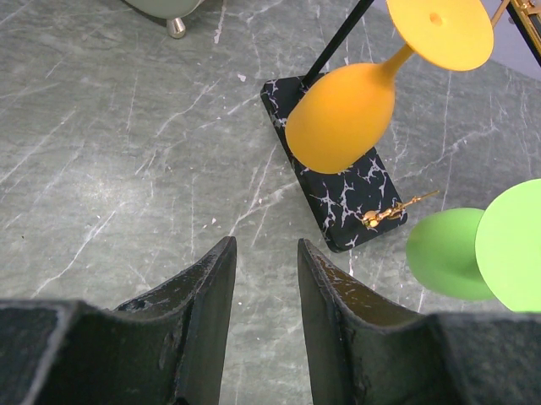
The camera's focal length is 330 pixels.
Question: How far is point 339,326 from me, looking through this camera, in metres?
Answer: 0.07 m or so.

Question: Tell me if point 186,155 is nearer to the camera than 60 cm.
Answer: Yes

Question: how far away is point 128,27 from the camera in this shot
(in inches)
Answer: Estimated at 17 in.

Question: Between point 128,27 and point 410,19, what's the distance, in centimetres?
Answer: Roughly 39 cm.

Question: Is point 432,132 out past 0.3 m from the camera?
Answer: Yes

